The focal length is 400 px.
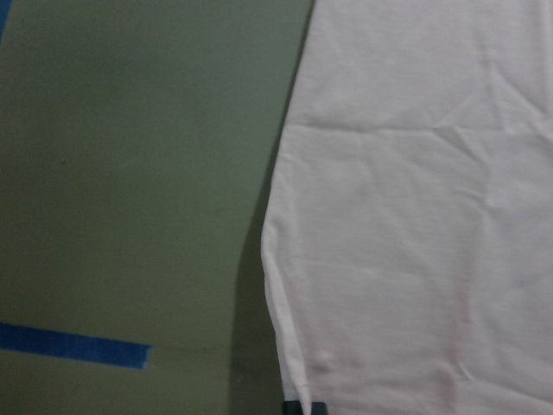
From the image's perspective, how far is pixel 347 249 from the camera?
0.190 meters

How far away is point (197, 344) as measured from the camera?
0.177 meters

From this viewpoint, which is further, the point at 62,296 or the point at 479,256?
the point at 479,256

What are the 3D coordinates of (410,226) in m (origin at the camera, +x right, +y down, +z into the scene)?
(0.065, 0.008, 0.195)

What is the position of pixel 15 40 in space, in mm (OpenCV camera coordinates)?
(-116, -75, 178)

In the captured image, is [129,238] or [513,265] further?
[513,265]

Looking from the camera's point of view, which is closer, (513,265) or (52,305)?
(52,305)

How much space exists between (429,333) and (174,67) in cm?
17.4

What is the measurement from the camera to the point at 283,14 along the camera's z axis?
195mm

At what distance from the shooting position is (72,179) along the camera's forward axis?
0.176 meters

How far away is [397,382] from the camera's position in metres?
0.187

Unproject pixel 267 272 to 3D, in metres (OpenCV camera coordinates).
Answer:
(-0.004, 0.029, 0.184)

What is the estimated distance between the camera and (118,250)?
17.6 cm

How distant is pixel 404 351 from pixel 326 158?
98 millimetres

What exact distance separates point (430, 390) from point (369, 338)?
1.52 inches

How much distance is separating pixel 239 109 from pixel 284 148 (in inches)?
1.10

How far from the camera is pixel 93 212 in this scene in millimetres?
176

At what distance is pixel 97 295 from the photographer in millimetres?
173

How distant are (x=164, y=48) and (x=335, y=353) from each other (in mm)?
161

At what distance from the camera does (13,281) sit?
0.555 feet

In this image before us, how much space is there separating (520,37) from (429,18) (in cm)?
5.1
